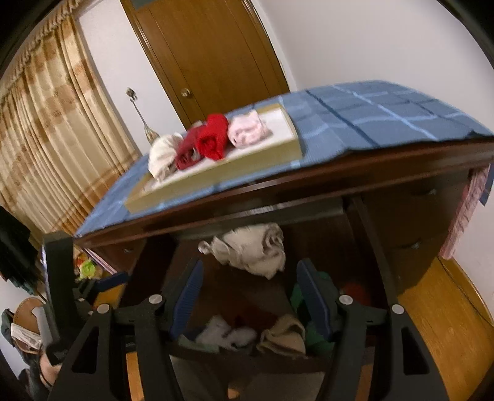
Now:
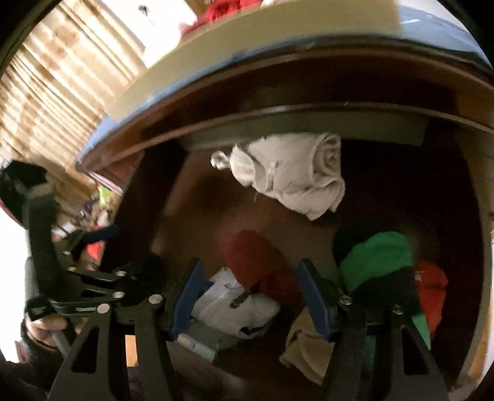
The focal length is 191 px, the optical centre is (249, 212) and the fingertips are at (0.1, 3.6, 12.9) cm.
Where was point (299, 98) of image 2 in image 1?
[254, 206]
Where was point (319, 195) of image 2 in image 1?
[270, 262]
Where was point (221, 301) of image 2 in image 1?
[215, 334]
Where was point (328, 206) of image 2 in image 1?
[277, 268]
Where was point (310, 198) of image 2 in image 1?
[265, 265]
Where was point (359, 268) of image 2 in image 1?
[298, 298]
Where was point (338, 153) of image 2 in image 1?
[279, 235]
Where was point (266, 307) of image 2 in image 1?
[247, 332]
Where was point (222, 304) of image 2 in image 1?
[215, 335]
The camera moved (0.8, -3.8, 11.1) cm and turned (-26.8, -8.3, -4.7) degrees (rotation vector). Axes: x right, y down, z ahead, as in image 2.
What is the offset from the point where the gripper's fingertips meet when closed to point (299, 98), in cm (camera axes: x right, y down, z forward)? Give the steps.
In image 1: (254, 206)
Lens distortion: too large to triangulate
Depth by eye ≈ 11.6 cm
Right of the camera ≈ 3.7 cm
Down from the camera ≈ -8.3 cm
Offset = (right, down, depth) − fingertips = (3.7, -8.3, 11.6) − (0.1, 3.6, 12.9) = (3.6, -11.9, -1.3) cm
Would the fingertips close on that exact spot? no
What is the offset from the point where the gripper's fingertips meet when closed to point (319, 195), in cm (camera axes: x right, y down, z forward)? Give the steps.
In image 1: (270, 262)
Lens distortion: too large to triangulate
Depth by eye ≈ 16.5 cm
Right of the camera ≈ 6.4 cm
Down from the camera ≈ -1.6 cm
Offset = (right, down, depth) − fingertips = (6.4, -1.6, 16.5) − (0.1, 3.6, 12.9) = (6.3, -5.2, 3.6) cm
Would the fingertips close on that exact spot? no
